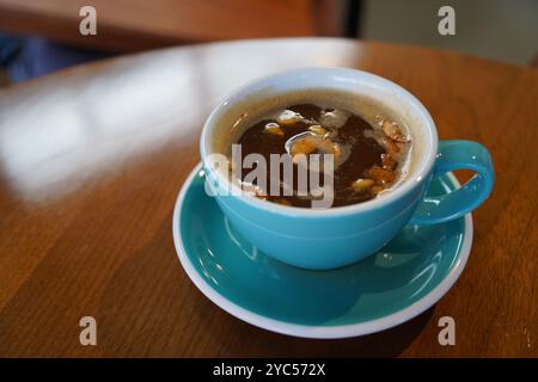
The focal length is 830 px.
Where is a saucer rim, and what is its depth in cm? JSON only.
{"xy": [306, 327], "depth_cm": 38.3}
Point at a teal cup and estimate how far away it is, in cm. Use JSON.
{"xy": [355, 219], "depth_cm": 37.6}
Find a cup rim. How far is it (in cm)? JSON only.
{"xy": [331, 210], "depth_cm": 37.4}
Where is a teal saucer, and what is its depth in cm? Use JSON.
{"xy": [317, 291], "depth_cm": 41.0}
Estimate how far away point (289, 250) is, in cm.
40.0
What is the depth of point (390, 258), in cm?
42.3
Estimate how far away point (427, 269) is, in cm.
41.2
